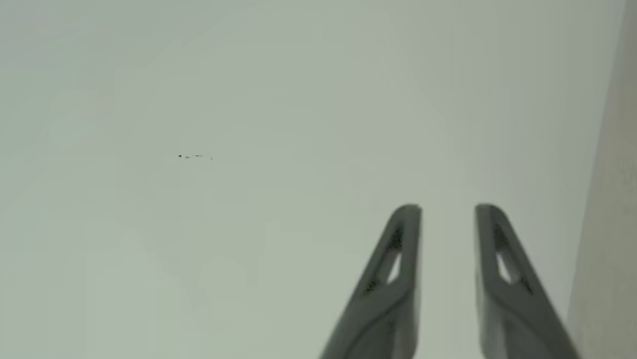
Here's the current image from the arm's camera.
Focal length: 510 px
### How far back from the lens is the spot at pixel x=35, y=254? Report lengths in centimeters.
71.7 cm

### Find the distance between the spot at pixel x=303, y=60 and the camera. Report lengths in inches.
22.1 in

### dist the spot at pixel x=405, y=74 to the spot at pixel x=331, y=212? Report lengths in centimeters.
20.2 cm

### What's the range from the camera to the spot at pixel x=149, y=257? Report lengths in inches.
27.8 in

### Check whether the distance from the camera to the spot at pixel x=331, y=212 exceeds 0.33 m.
Yes

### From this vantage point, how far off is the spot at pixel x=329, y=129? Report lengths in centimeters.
59.6 cm

